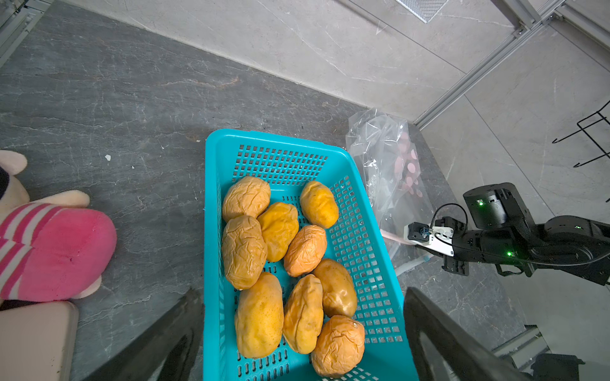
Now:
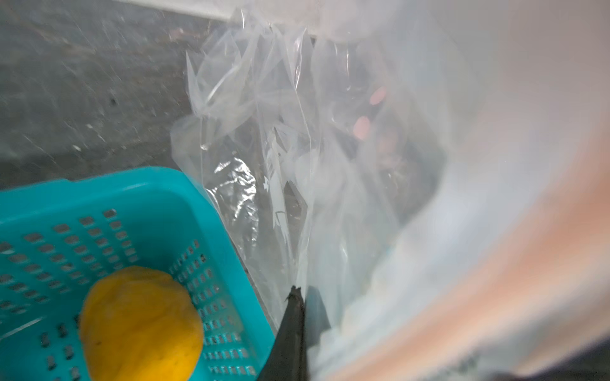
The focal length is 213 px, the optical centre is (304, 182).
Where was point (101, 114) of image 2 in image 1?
[299, 131]
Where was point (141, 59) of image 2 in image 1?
[312, 112]
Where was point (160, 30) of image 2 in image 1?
[319, 101]
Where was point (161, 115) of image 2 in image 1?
[318, 137]
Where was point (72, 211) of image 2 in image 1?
[319, 152]
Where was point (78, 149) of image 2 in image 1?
hidden
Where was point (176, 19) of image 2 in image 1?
[325, 97]
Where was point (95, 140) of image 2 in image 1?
hidden
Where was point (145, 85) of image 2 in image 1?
[313, 123]
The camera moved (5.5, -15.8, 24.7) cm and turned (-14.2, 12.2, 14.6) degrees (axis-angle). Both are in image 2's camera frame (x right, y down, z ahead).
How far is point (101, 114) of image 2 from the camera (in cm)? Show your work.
In image 1: (299, 131)
Lens distortion: small
Corrected for the turn = (299, 131) rotated by (14.2, -12.2, -14.6) degrees = (228, 77)
Disparity in x = 228 − 101 = 127 px
Pixels from centre = 228 − 304 = -76 px
Depth = (focal length × move right − pixels from centre × move ahead) / disparity = (213 × 5.5 − (-76) × 24.7) / 127 = (1171.5 − (-1877.2)) / 127 = 3048.7 / 127 = 24.0 cm
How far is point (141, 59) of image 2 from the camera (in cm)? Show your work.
In image 1: (312, 112)
Lens distortion: small, but non-square pixels can throw off triangulation
Depth by eye ≈ 29.0 cm
